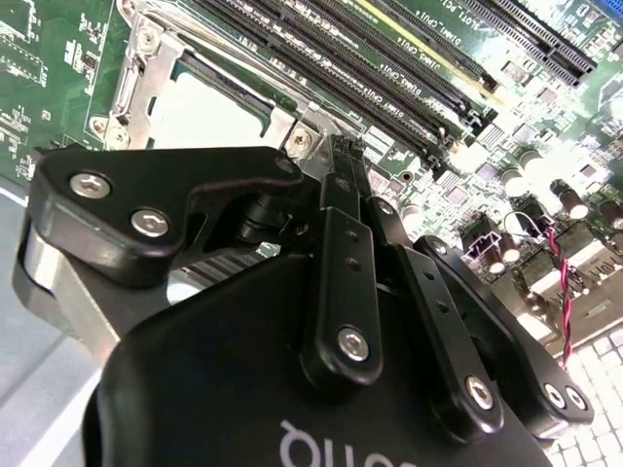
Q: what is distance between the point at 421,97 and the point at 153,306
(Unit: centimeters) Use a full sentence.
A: Going straight from the point at 421,97 to the point at 153,306 covers 11.8 centimeters.
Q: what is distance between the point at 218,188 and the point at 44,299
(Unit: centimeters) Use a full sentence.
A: Going straight from the point at 218,188 to the point at 44,299 covers 4.5 centimeters.
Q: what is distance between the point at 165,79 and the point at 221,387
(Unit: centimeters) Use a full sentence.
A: Going straight from the point at 165,79 to the point at 221,387 covers 13.5 centimeters.
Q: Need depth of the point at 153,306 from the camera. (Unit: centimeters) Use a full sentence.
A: The camera sees the point at 153,306 at a depth of 7.3 centimeters.
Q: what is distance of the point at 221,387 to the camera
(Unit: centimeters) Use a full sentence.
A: The z-distance from the camera to the point at 221,387 is 5.8 centimeters.
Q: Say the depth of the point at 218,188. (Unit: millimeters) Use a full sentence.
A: The estimated depth of the point at 218,188 from the camera is 95 millimeters.
